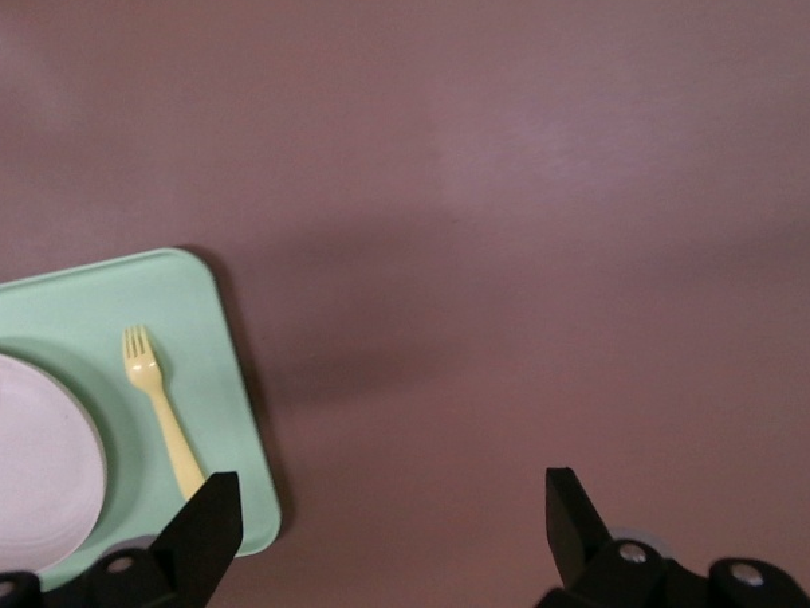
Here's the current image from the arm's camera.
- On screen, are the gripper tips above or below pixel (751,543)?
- above
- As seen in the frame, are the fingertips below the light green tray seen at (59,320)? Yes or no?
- yes
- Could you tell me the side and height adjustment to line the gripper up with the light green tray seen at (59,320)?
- 28.3 centimetres to the left; 0.5 centimetres up
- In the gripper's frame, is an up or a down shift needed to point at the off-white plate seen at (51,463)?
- down
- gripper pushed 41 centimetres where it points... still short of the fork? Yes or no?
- no
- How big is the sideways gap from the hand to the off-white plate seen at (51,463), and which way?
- 30.4 centimetres to the left
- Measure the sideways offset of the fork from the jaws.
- 21.8 centimetres to the left
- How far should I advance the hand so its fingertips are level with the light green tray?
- 25.4 centimetres
